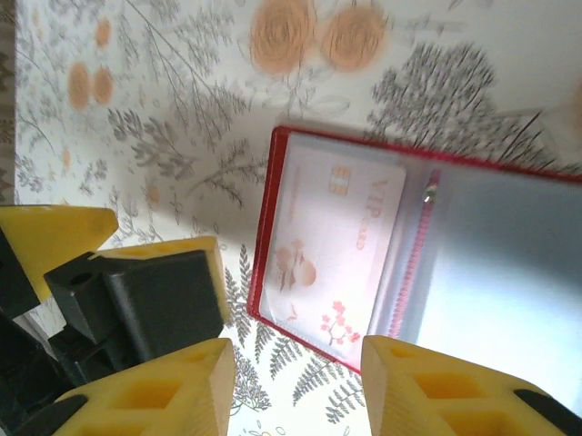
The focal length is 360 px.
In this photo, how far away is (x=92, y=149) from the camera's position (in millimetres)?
295

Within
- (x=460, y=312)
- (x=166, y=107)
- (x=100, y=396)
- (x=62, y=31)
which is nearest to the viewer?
(x=100, y=396)

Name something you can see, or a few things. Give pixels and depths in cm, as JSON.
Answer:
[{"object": "card holder", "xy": [274, 228], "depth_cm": 18.8}, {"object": "white VIP card", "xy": [338, 238], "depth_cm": 16.6}]

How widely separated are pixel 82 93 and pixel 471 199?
12.25 inches

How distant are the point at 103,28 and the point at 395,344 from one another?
1.006 ft

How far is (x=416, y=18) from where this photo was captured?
13.8 centimetres

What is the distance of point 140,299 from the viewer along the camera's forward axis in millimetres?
112

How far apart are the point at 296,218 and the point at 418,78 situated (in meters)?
0.08

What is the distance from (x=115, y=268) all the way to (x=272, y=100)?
114 mm

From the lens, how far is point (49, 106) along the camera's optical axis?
1.100 ft

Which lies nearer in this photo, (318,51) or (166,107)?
(318,51)

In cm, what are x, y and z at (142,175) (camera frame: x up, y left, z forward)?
(3.0, 10.9, 25.6)

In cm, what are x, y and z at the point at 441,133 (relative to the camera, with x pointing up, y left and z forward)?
(3.3, -5.7, 13.6)

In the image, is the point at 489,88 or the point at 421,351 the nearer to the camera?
the point at 421,351

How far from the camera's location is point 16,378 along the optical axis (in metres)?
0.11

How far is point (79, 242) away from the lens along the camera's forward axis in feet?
0.69

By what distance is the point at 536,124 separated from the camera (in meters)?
0.12

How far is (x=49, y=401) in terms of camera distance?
0.12 m
